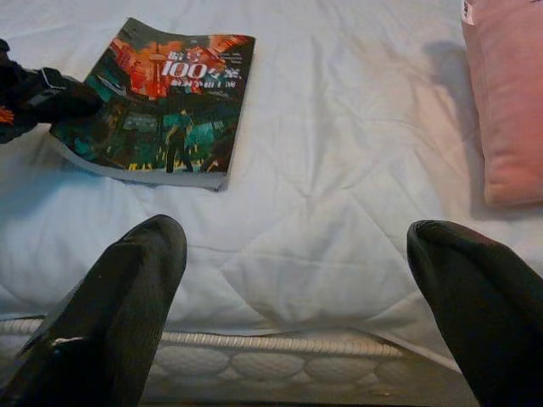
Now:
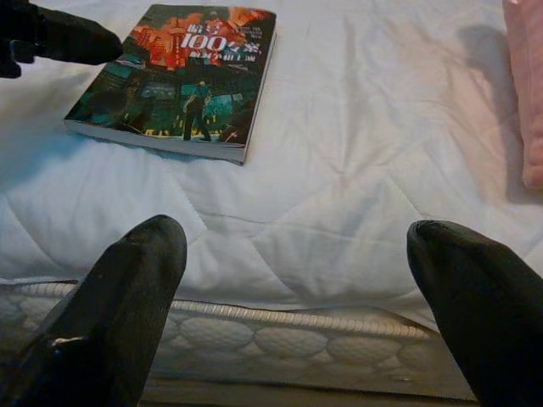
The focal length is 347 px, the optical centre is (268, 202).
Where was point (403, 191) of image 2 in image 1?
[369, 213]
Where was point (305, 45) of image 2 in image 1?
[273, 66]
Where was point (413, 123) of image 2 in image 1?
[379, 143]
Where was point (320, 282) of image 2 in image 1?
[291, 308]
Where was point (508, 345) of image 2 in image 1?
on the gripper
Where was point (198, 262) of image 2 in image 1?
hidden
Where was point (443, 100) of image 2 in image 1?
[408, 118]
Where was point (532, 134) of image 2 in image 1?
[491, 152]
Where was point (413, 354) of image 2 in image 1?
[390, 371]
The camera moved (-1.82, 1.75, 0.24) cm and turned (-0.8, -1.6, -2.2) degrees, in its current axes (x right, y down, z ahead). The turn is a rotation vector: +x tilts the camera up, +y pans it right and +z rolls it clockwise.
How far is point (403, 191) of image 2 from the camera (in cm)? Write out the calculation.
Match in image 1: (369, 213)
Lens distortion: small
With the camera's turn undone = (369, 213) rotated by (0.8, 1.6, 2.2) degrees = (379, 212)
Shift in x = 379 - 403 = -24 px
Pixels from centre = 379 - 268 = 111 px
Depth = (focal length * move right - pixels from centre * move ahead) / shift = (347 * (-1.82) - 111 * 0.24) / (-24) = (-631.54 - 26.64) / (-24) = -658.18 / (-24) = 27.4 cm
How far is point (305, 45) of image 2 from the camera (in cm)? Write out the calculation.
Match in image 1: (273, 66)
Lens distortion: small
With the camera's turn undone = (273, 66) rotated by (0.8, 1.6, 2.2) degrees = (288, 61)
Shift in x = 288 - 305 = -17 px
Pixels from centre = 288 - 268 = 20 px
Depth = (focal length * move right - pixels from centre * move ahead) / shift = (347 * (-1.82) - 20 * 0.24) / (-17) = (-631.54 - 4.8) / (-17) = -636.34 / (-17) = 37.4 cm
